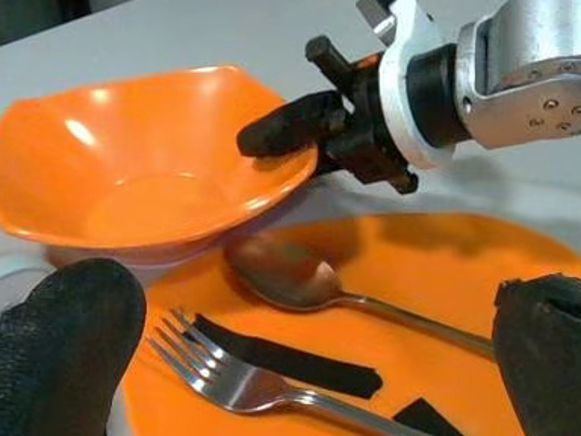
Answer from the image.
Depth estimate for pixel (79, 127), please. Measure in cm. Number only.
40.0
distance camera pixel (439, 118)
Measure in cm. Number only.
28.9
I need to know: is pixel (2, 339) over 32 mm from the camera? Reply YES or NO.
YES
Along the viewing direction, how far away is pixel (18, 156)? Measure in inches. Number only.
14.2
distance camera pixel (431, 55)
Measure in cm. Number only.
29.2
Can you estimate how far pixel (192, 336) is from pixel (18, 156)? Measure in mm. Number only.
164
